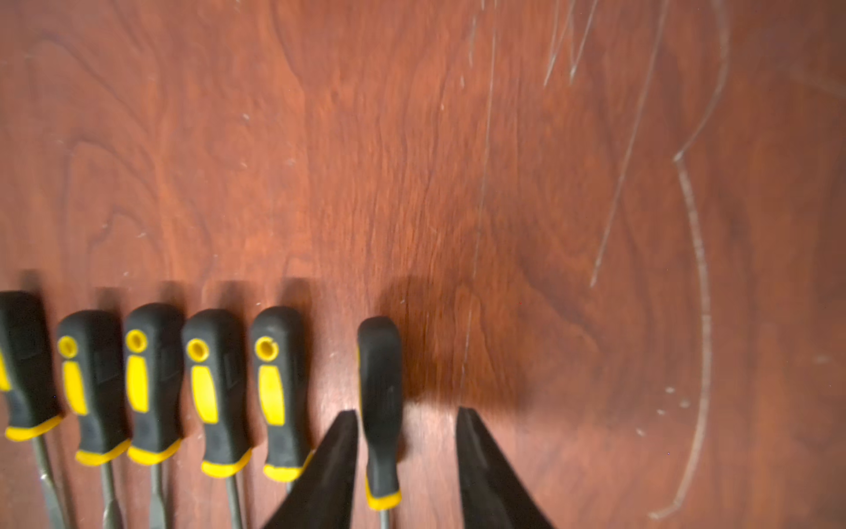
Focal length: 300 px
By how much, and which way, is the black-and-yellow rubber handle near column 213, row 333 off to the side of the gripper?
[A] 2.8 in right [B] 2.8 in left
B

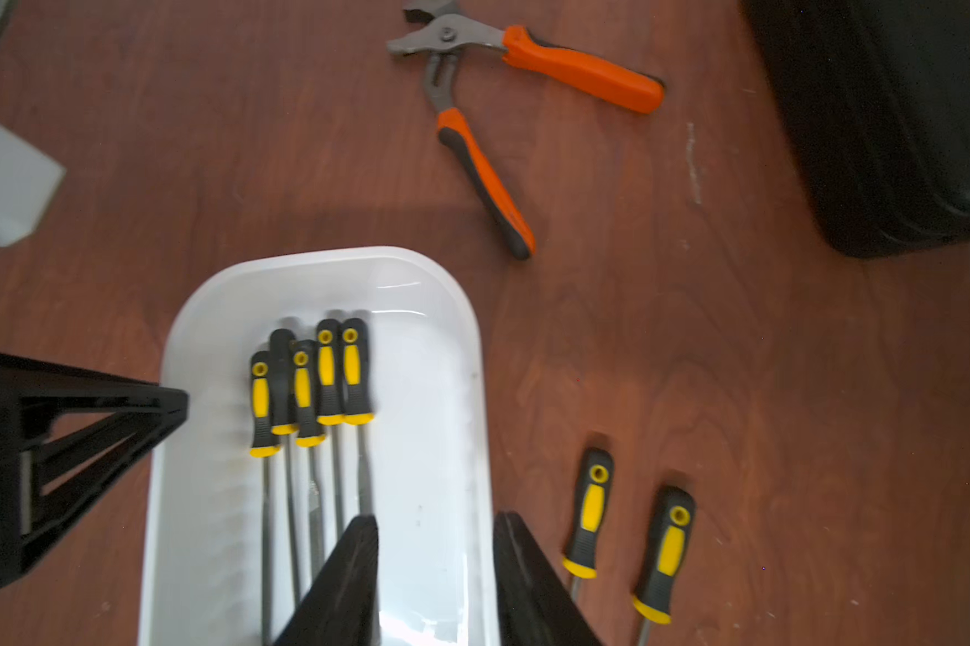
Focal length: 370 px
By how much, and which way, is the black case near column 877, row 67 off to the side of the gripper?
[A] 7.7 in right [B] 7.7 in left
A

